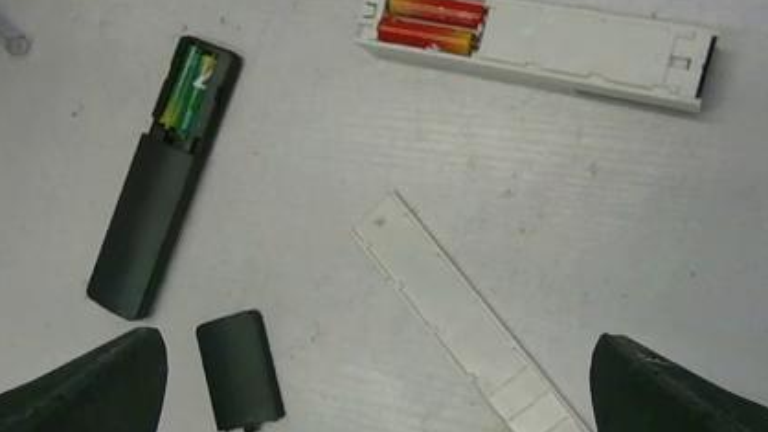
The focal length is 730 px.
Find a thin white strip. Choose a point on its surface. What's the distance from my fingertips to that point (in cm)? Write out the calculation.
Where the fingertips would meet: pixel (375, 348), depth ≈ 14.9 cm
Thin white strip: pixel (399, 245), depth ≈ 33.8 cm
Forward = object depth − fingertip depth = 33.8 − 14.9 = 18.9 cm
Right of the fingertips ≈ 0.8 cm
Down from the fingertips ≈ -2.4 cm
Total distance = √(forward² + right² + down²) = √(18.9² + 0.8² + (-2.4)²) = 19.1 cm
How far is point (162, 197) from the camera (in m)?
0.371
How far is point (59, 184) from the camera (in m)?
0.412
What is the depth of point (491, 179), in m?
0.323
